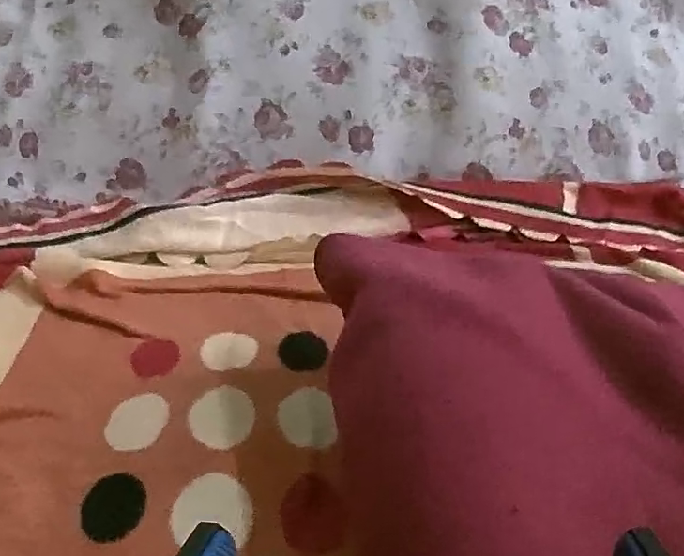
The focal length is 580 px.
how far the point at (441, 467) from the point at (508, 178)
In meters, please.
0.334 m.
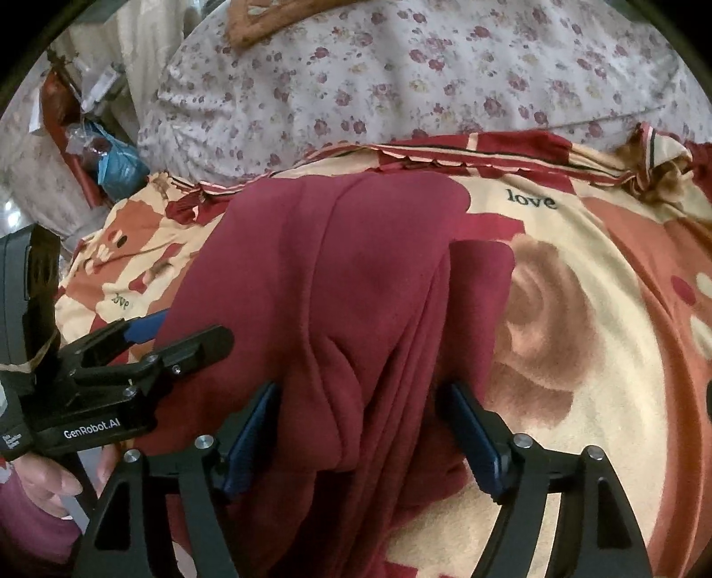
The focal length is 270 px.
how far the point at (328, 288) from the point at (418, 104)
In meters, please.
0.341 m.
